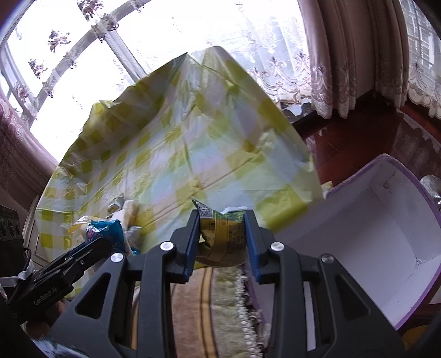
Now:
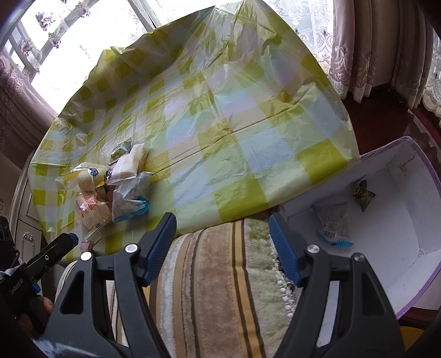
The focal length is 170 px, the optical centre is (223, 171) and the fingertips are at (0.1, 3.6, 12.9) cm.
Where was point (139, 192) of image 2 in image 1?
[130, 244]
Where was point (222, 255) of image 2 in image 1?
[192, 294]
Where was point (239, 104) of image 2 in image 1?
[209, 160]
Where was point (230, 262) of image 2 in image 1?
[198, 300]
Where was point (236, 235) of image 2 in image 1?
[206, 278]
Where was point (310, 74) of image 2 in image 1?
[266, 121]
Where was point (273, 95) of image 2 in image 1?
[238, 146]
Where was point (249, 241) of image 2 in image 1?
[216, 283]
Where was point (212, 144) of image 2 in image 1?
[187, 201]
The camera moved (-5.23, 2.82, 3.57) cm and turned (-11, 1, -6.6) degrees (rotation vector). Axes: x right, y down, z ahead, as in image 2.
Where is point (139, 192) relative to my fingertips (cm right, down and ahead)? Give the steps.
Same point in image 1: (130, 244)
Lens distortion: too large to triangulate
Depth ≈ 22.1 cm
Right of the camera ≈ -12.0 cm
Down from the camera ≈ 3.0 cm
From the fingertips = (right, down, depth) − fingertips = (-12.0, 3.0, 22.1) − (0.1, 3.6, 12.9) = (-12.1, -0.6, 9.2) cm
Between the fingers? no
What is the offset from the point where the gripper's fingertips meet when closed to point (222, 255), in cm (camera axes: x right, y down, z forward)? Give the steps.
Same point in image 1: (192, 294)
Lens distortion: too large to triangulate
Depth ≈ 14.1 cm
Right of the camera ≈ 0.0 cm
Down from the camera ≈ 7.6 cm
From the fingertips = (right, down, depth) − fingertips = (0.0, 7.6, 14.1) − (0.1, 3.6, 12.9) = (-0.1, 4.0, 1.2) cm
Between the fingers? no
